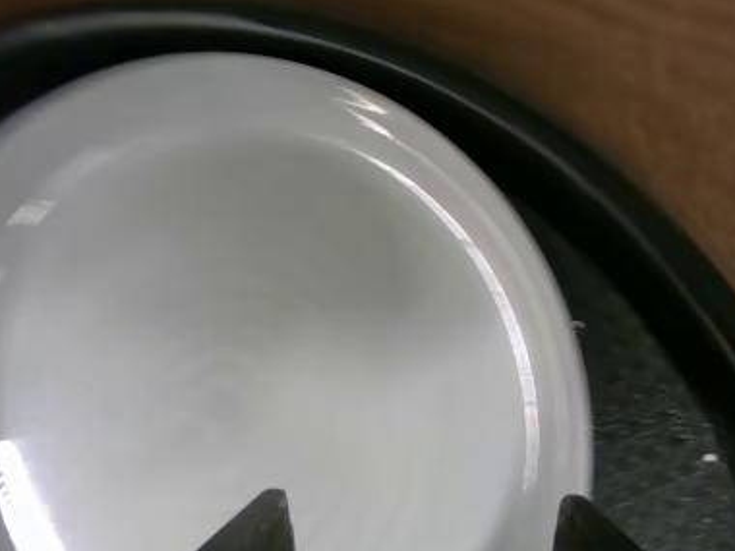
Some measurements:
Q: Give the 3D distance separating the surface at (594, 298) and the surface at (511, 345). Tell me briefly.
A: Somewhere around 2.5 cm.
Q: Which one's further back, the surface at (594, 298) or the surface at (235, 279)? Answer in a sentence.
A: The surface at (235, 279) sits farther back.
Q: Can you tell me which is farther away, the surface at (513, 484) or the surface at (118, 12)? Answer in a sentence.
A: The surface at (118, 12) is farther.
